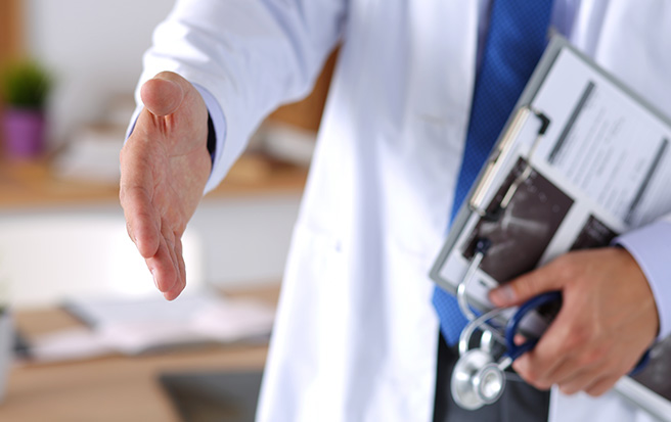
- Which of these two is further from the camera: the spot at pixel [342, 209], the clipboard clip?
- the spot at pixel [342, 209]
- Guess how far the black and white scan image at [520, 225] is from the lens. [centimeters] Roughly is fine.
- about 99 cm
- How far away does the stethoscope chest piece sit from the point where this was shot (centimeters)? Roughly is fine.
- about 94 cm
